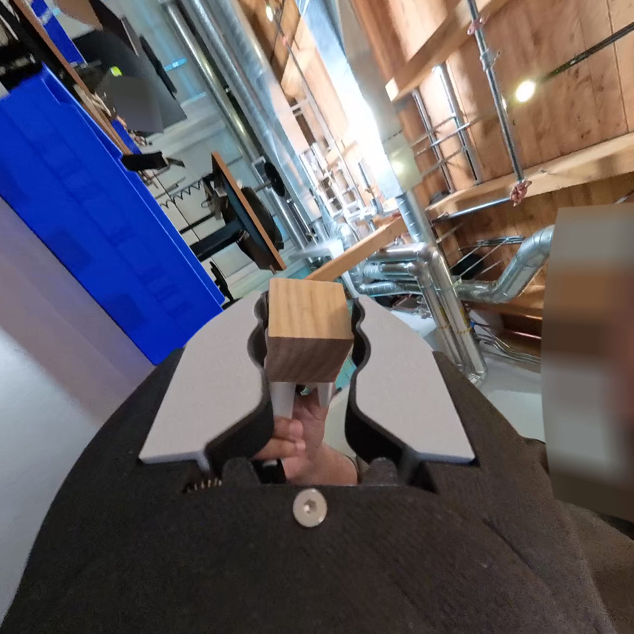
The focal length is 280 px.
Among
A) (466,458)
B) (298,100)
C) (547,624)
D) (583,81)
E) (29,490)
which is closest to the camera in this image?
(547,624)

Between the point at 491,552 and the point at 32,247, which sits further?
the point at 32,247

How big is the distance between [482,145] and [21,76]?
3.88 metres

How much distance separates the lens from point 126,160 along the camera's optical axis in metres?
2.76

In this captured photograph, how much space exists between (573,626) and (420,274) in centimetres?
310.5

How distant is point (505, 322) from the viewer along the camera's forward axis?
3.64m

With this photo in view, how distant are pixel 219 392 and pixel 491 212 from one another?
3.62 metres

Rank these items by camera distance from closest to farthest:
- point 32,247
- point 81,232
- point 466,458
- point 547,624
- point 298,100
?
point 547,624, point 466,458, point 32,247, point 81,232, point 298,100

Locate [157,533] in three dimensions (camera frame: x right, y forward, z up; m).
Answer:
(-0.026, 0.046, -0.036)

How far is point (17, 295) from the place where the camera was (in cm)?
19.7

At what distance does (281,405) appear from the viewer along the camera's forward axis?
25.7cm

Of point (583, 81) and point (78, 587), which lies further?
point (583, 81)

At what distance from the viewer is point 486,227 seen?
3137mm

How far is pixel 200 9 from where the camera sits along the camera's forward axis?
4289mm

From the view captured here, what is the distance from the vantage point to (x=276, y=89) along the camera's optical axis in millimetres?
4225

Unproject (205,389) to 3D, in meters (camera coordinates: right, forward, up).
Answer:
(-0.031, 0.078, -0.020)

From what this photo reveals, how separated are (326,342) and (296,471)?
22.5 cm

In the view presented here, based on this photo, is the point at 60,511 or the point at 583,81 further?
the point at 583,81

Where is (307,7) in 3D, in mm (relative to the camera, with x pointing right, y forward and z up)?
(-77, 2301, 2533)

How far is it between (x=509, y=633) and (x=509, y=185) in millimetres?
2924

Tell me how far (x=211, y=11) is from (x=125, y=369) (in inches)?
252.35

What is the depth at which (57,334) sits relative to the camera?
0.21 metres

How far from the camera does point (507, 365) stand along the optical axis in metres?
3.21
